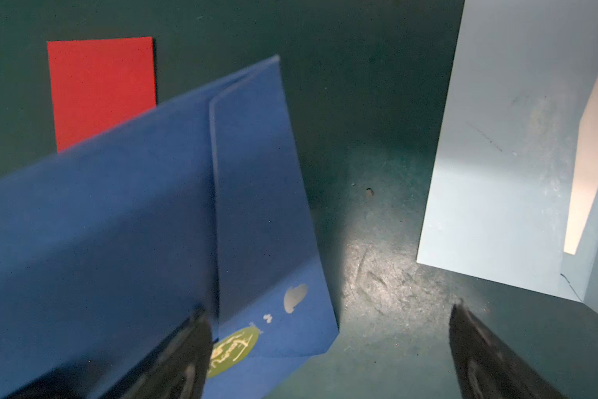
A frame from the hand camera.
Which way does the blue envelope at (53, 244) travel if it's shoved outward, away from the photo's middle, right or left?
left
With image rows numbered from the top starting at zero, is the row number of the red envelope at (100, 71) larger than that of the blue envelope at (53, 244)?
no
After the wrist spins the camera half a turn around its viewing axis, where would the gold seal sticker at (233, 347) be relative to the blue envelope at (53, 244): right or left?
left
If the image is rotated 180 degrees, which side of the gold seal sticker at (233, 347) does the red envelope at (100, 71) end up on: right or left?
right
